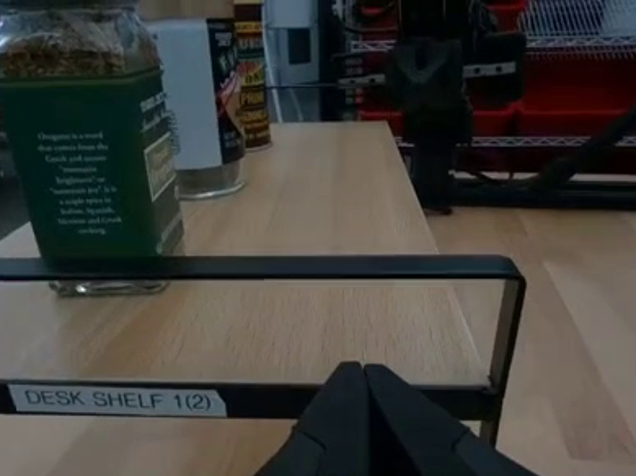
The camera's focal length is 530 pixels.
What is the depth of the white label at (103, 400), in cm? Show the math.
Actual span ≈ 6.1 cm
Edges: (11, 397), (223, 404)
Apparent span = √((223 − 11)² + (404 − 397)²) = 212 px
Distance from the camera = focal length × actual span / apparent span = 530 × 6.1 / 212 = 15.2 cm
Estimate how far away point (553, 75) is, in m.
1.863
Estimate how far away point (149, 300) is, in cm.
19.0
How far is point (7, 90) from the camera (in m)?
0.155
